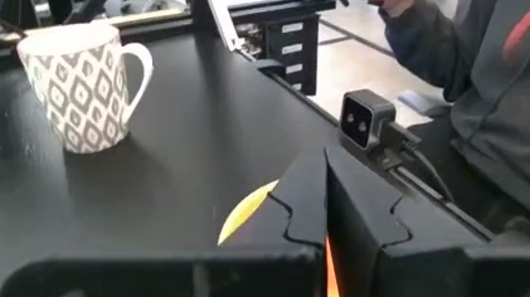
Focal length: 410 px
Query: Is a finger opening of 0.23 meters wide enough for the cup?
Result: Yes.
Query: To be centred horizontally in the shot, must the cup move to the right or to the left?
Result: right
